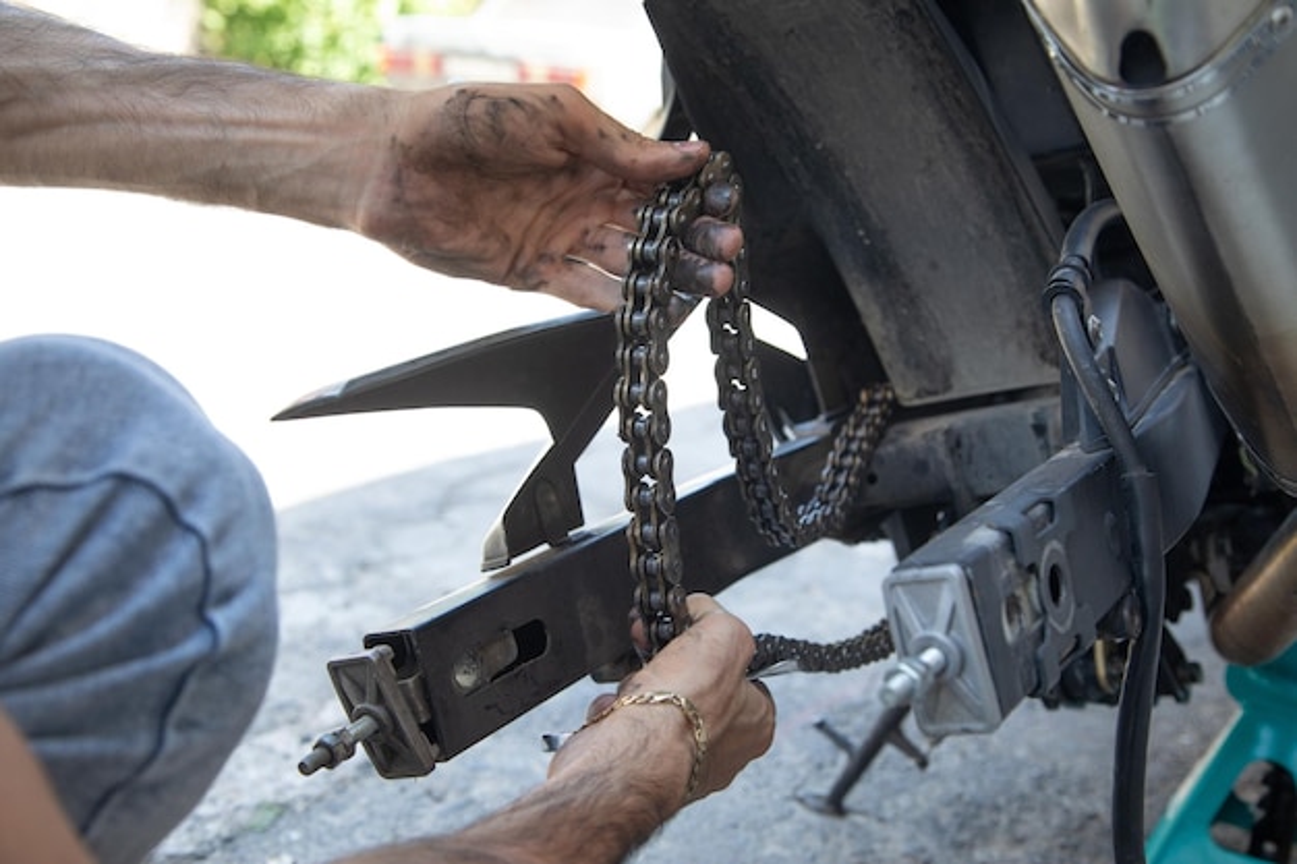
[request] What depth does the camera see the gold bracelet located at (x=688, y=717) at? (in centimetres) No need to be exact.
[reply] 98 cm.
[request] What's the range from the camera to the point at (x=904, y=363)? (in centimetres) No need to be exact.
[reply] 125 cm.
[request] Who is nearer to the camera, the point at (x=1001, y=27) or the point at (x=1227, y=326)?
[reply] The point at (x=1227, y=326).
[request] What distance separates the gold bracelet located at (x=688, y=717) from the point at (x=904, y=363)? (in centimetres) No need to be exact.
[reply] 33 cm.
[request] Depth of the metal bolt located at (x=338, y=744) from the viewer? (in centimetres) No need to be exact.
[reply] 99 cm.
